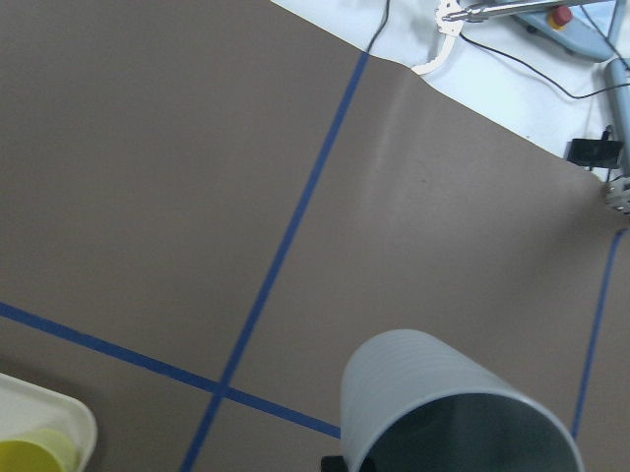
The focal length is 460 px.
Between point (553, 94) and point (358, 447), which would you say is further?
point (553, 94)

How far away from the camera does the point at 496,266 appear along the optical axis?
530 millimetres

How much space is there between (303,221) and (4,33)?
1.085 ft

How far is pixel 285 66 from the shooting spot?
497 millimetres

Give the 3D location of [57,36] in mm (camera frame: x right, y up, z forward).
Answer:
(-246, 193, 435)

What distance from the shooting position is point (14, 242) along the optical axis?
392mm

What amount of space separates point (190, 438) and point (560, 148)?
26.47 inches

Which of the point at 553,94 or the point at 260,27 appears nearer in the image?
the point at 260,27

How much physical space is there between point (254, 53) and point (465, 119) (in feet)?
0.850

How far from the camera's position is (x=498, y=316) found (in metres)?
0.519

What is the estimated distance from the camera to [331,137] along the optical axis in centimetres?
49.8

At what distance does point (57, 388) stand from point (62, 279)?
91 mm

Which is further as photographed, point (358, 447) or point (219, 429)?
point (219, 429)

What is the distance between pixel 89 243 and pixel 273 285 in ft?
0.562

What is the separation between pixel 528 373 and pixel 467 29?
0.516m

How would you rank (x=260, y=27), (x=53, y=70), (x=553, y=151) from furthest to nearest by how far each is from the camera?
(x=553, y=151) > (x=260, y=27) > (x=53, y=70)

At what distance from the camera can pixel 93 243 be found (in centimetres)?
41.0

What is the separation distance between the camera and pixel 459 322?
19.80 inches

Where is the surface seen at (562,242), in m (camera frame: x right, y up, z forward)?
(0.304, -0.005, 0.563)

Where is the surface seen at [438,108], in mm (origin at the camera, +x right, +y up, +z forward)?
(146, 155, 543)

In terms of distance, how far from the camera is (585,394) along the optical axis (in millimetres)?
534

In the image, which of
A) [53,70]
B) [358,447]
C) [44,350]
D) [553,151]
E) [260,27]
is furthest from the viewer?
[553,151]

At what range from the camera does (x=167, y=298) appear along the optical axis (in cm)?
42.0
